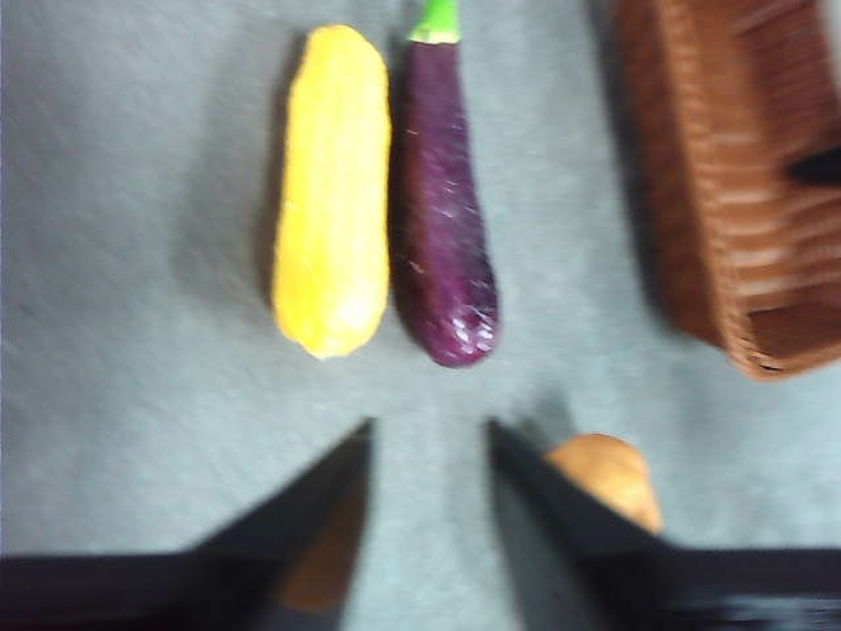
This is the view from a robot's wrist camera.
i want the yellow vegetable @ (331, 191) where the potato @ (607, 477) is. how far left/right, up/down and forward/back in camera terms? No need to be exact. Right 0.11 metres, down 0.11 metres, forward 0.04 metres.
Going by the picture alone, is the basket @ (736, 172) up or down from the potato @ (607, 477)? One word. Up.
Judging by the photo, is the yellow vegetable @ (331, 191) more to the left or more to the right than the basket @ (736, 172)? Left.
quick depth q: does the potato @ (607, 477) need to go farther from the cam or closer to the cam to get to the basket @ (736, 172)? Farther.
